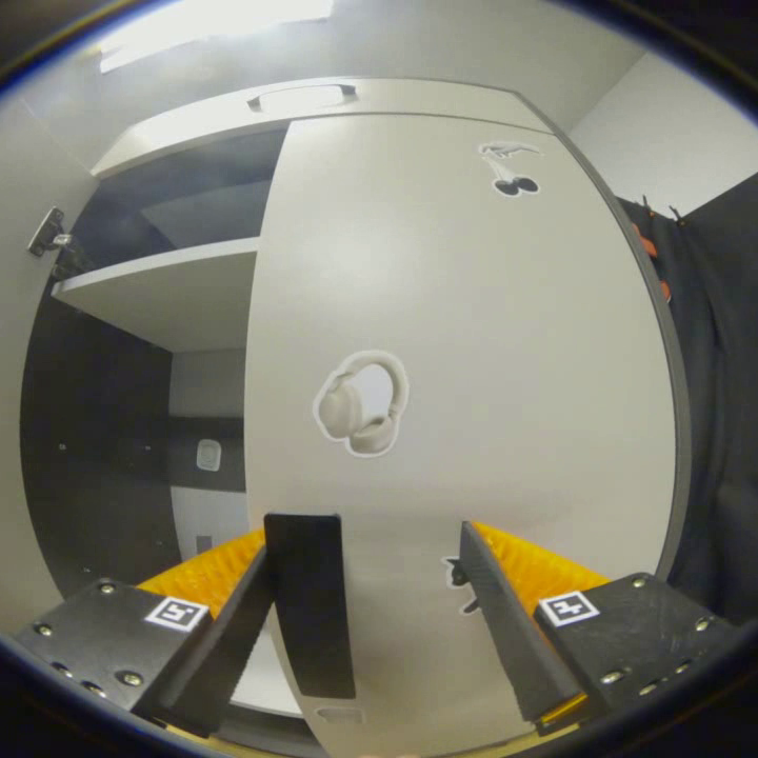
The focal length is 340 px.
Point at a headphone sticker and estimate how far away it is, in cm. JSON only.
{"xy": [354, 427], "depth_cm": 15.3}
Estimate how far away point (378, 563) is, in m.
0.141
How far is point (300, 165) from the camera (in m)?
0.184
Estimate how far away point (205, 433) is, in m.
0.442
